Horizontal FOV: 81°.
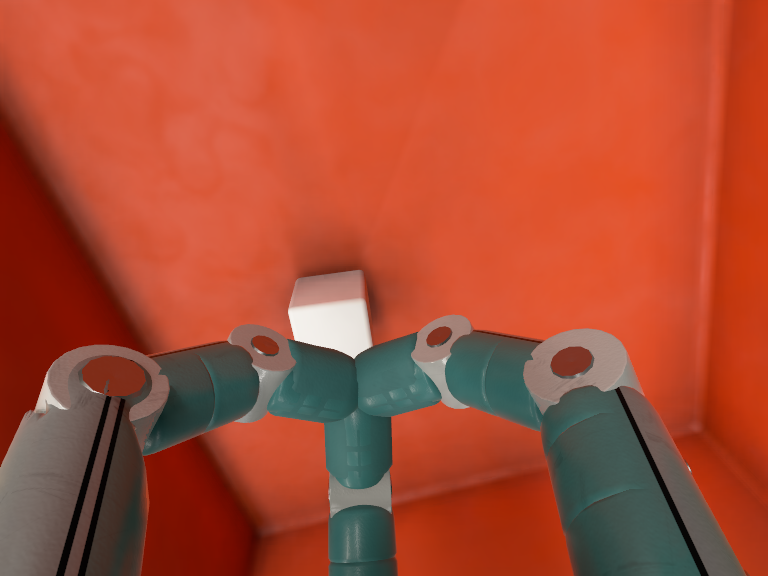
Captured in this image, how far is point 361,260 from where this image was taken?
25.9 centimetres

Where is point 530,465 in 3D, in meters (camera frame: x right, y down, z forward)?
(0.109, 0.132, 0.338)

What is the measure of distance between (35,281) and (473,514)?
298 mm

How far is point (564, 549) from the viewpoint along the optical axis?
283 millimetres

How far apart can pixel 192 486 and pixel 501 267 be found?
9.29 inches

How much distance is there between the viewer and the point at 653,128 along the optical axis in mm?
236

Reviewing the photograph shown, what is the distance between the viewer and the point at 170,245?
248 mm

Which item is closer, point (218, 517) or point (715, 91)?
point (715, 91)

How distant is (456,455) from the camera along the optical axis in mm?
330

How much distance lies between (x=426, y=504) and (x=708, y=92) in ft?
1.020

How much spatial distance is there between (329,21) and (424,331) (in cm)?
16.7

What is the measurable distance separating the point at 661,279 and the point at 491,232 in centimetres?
11.3

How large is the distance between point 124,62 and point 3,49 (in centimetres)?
5.2

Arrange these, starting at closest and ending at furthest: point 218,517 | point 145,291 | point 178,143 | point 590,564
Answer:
1. point 590,564
2. point 178,143
3. point 145,291
4. point 218,517

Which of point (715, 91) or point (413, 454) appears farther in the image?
point (413, 454)

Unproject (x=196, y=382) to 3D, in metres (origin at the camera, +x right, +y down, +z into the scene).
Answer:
(-0.034, 0.017, 0.083)

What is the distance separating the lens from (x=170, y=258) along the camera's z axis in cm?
25.1

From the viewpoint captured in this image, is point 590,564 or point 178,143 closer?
point 590,564

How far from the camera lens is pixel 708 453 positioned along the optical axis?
313 mm

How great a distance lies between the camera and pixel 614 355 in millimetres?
75

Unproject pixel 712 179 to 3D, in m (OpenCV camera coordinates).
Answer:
(0.181, -0.060, 0.249)

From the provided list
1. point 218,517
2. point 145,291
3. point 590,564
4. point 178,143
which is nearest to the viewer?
point 590,564

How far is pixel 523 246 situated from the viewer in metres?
0.261
